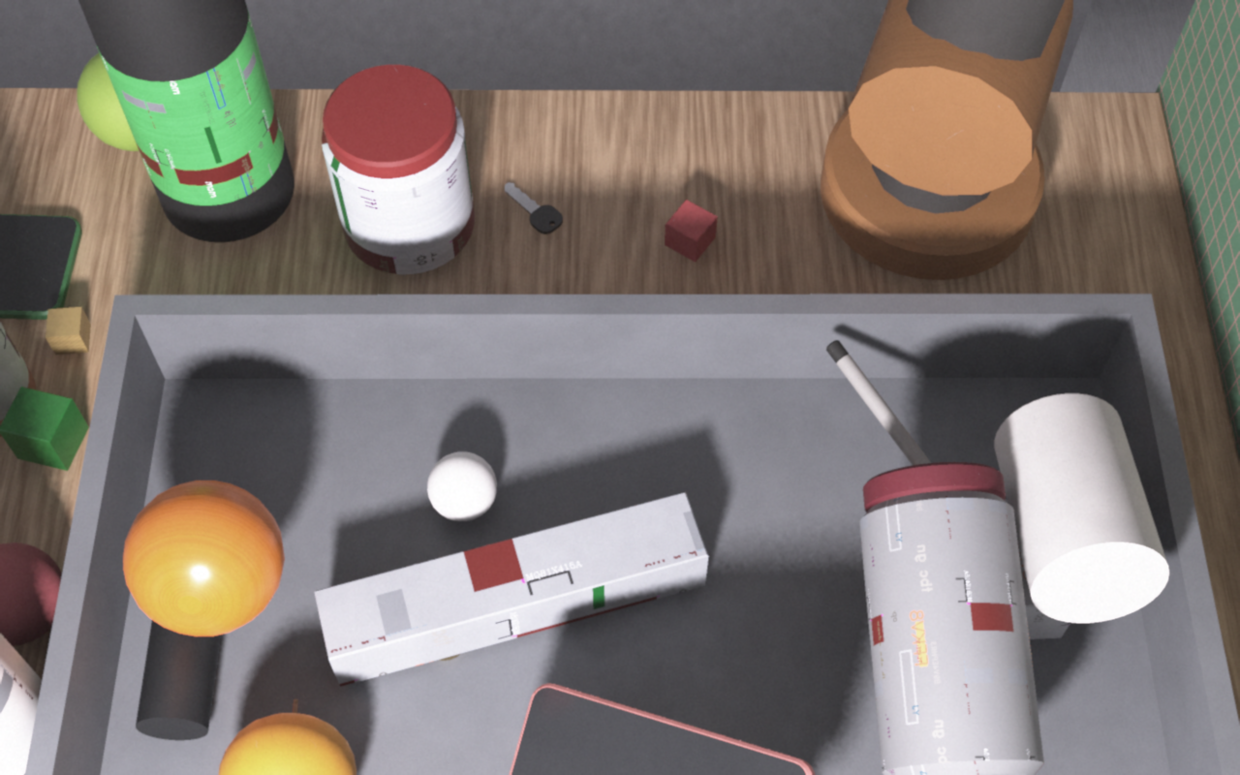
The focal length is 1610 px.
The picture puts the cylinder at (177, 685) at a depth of 846 millimeters.
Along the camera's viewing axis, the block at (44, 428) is 927 millimeters out.
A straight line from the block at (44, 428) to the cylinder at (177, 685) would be 185 millimeters long.
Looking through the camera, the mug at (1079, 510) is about 799 millimeters away.
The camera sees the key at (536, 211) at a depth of 1048 millimeters.
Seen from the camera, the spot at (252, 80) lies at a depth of 949 millimeters.
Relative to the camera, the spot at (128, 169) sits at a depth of 1069 millimeters.
